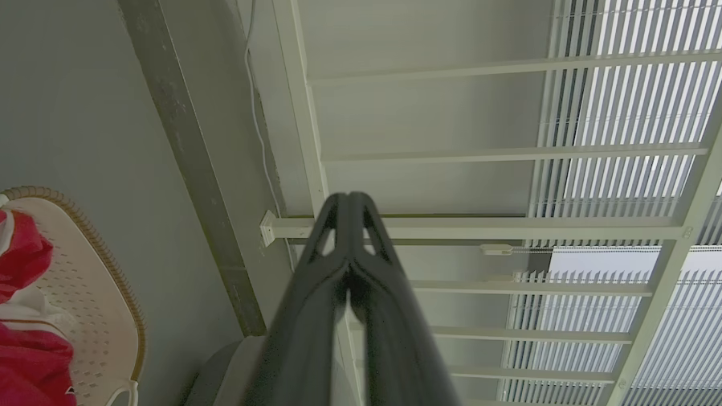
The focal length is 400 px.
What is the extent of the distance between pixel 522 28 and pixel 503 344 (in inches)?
35.45

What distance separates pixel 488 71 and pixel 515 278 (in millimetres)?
622

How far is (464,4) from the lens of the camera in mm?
896

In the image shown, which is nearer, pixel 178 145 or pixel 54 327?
pixel 54 327

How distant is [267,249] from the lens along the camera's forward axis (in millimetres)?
1048

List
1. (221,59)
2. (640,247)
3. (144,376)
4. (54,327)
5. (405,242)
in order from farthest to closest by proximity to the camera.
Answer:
(405,242), (640,247), (221,59), (144,376), (54,327)

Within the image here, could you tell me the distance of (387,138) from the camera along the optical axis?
1108mm

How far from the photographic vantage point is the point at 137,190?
25.56 inches

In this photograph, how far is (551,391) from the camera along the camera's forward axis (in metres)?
1.290

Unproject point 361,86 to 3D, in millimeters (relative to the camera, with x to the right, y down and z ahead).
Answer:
(-1, -311, 1026)

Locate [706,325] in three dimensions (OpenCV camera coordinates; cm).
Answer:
(98.7, 34.9, 116.0)

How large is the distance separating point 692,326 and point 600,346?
273 mm

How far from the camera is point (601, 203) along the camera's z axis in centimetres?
97.5

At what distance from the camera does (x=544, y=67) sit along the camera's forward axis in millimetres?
726

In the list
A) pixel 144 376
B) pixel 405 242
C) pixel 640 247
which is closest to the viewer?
pixel 144 376

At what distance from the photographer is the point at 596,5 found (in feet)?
2.407

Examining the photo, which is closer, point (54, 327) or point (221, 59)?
point (54, 327)

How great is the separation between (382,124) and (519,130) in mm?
358

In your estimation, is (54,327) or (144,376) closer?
(54,327)

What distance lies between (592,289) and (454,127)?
547mm

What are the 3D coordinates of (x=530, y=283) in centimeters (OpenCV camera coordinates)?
(44.4, 21.0, 107.0)

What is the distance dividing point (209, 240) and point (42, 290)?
0.440 m

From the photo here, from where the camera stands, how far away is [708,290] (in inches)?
43.15
